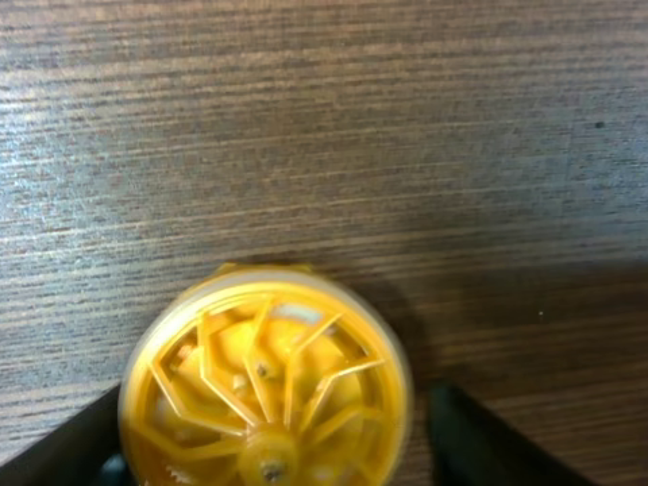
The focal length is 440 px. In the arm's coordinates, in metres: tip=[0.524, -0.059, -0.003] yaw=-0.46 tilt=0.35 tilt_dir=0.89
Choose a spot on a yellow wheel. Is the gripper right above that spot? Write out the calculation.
Yellow wheel: at (262, 358)
Where the gripper would land: (286, 399)
Offset right in the image ≈ -0.005 m
Offset up in the image ≈ 0.014 m
Image right, in the arm's axes = (cos(yaw), sin(yaw)) = (cos(-0.46), sin(-0.46)) = (0.896, -0.444)
Image up, in the arm's axes = (-sin(yaw), cos(yaw)) = (0.444, 0.896)
Move = offset right * image right + offset up * image up = -0.005 * (0.896, -0.444) + 0.014 * (0.444, 0.896) = (0.002, 0.015) m
New position = tip + move = (0.524, -0.059) + (0.002, 0.015) = (0.526, -0.044) m
Length of the move = sqrt(0.002^2 + 0.015^2) = 0.015 m
Lined up (within 0.02 m)? 0.015 < 0.02, so yes
